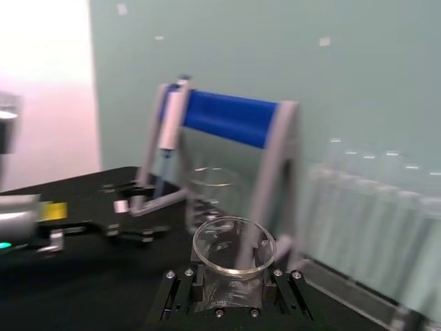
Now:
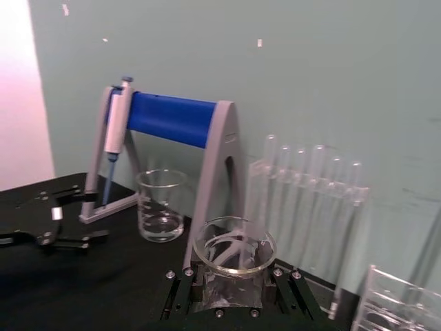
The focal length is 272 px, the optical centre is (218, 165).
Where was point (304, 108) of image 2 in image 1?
[371, 110]
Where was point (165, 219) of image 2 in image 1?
[212, 217]
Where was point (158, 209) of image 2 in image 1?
[207, 207]
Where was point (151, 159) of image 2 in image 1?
[199, 157]
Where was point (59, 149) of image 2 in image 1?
[108, 144]
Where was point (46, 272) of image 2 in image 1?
[104, 261]
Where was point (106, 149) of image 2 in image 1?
[160, 146]
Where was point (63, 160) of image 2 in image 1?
[112, 154]
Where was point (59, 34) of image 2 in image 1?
[115, 33]
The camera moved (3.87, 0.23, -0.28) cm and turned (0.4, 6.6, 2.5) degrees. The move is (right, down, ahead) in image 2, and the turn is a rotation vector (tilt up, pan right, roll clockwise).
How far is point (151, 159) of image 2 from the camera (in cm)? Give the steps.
In image 1: (199, 157)
Lens distortion: small
Corrected for the turn = (199, 157) rotated by (-0.4, -6.6, -2.5) degrees = (167, 160)
Parallax in x = 167 - 151 = 16 px
Pixels from centre = 167 - 218 = -51 px
Depth = (focal length * move right - pixels from centre * move ahead) / parallax = (272 * 3.87 - (-51) * (-0.28)) / 16 = (1052.64 - 14.28) / 16 = 1038.36 / 16 = 64.9 cm
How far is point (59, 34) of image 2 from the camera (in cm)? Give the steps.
In image 1: (115, 33)
Lens distortion: small
Corrected for the turn = (115, 33) rotated by (-0.4, -6.6, -2.5) degrees = (72, 34)
Parallax in x = 72 - 59 = 13 px
Pixels from centre = 72 - 218 = -146 px
Depth = (focal length * move right - pixels from centre * move ahead) / parallax = (272 * 3.87 - (-146) * (-0.28)) / 13 = (1052.64 - 40.88) / 13 = 1011.76 / 13 = 77.8 cm
